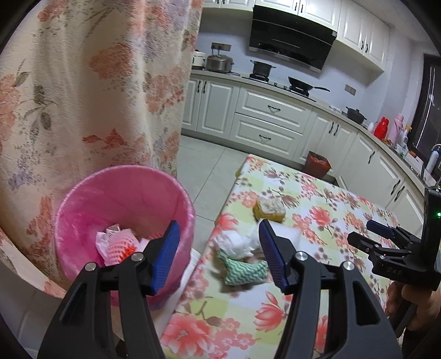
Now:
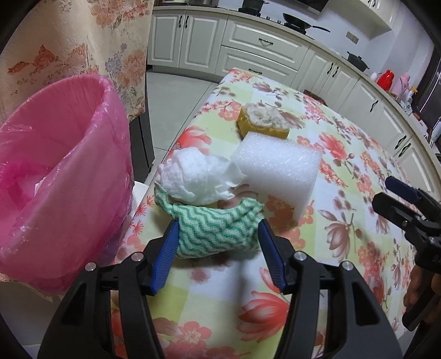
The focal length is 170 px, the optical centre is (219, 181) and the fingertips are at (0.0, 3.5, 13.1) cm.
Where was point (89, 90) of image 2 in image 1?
[162, 184]
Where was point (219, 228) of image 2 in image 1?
[251, 273]
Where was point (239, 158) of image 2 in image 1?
[255, 235]
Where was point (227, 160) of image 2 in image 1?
[250, 237]
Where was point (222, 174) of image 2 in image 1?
[248, 244]
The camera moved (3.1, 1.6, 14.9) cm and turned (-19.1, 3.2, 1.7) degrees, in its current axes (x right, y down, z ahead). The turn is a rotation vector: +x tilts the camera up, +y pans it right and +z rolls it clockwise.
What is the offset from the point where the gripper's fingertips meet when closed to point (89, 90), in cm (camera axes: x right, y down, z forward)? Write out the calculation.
Match in image 1: (162, 184)
Lens distortion: too large to triangulate
Estimated depth ≈ 14.0 cm
Right of the camera ≈ -15.8 cm
Down from the camera ≈ -11.1 cm
From the fingertips = (right, down, depth) - fingertips = (-15.8, -11.1, 14.0) - (0.0, 3.5, 13.1) = (-15.8, -14.6, 0.9) cm
If I closed now, would that point be between the fingertips? no
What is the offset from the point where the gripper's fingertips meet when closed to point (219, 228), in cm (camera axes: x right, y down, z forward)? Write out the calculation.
Match in image 1: (251, 273)
Lens distortion: too large to triangulate
Estimated depth ≈ 11.5 cm
Right of the camera = (x - centre x) · depth / focal length = (219 - 219) · 11.5 / 170 = 0.0 cm
Down from the camera = (y - centre y) · depth / focal length = (228 - 181) · 11.5 / 170 = 3.2 cm
From the fingertips = (right, down, depth) - fingertips = (0.0, 3.2, 11.5) - (0.0, 3.5, 13.1) = (0.0, -0.3, -1.6) cm
If I closed now, would that point be between the fingertips? yes
